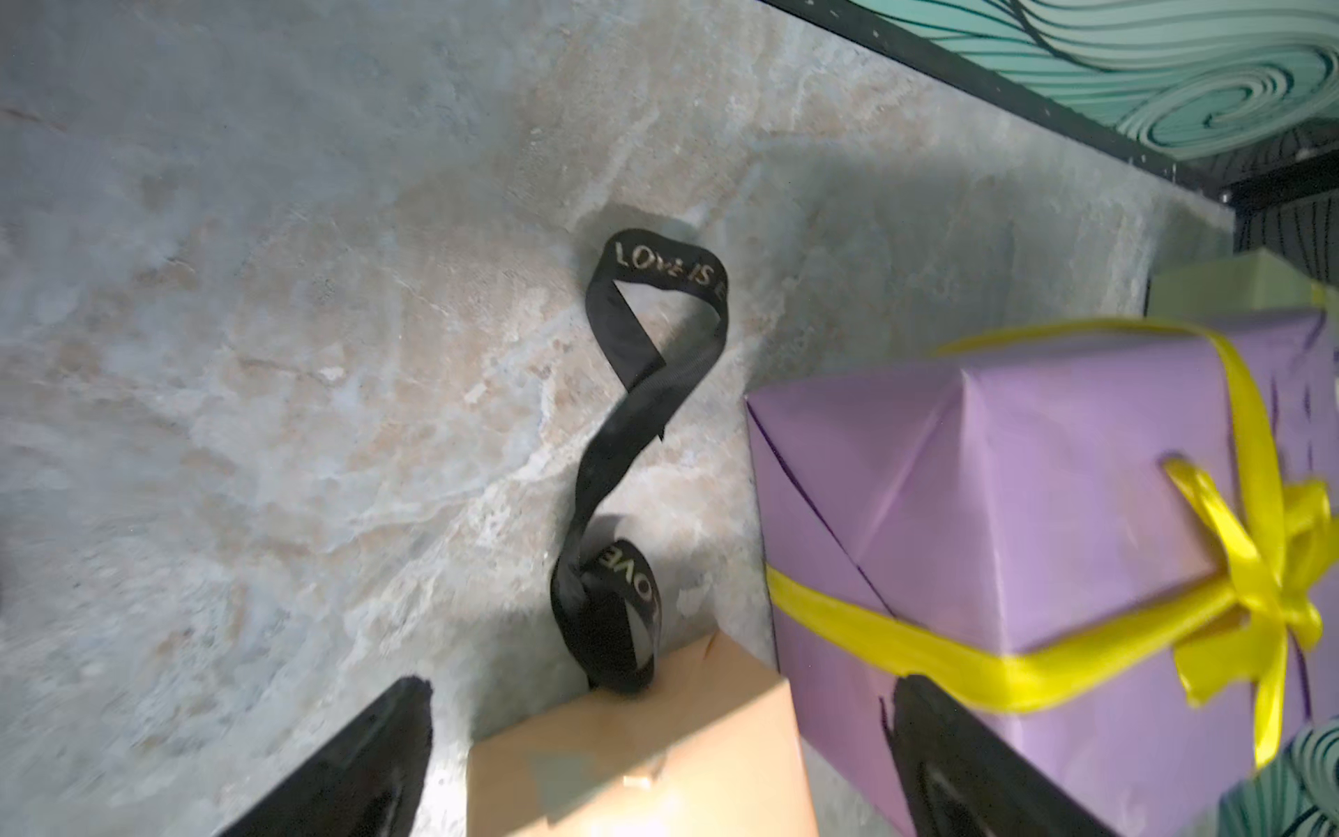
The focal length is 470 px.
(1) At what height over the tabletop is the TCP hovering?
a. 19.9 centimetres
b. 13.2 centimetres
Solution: b
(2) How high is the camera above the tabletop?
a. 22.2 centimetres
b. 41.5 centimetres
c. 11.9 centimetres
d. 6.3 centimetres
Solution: a
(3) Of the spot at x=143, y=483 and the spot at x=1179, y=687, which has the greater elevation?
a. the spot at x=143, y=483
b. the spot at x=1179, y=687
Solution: b
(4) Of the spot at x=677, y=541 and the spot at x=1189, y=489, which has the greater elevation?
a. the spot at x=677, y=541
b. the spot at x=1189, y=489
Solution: b
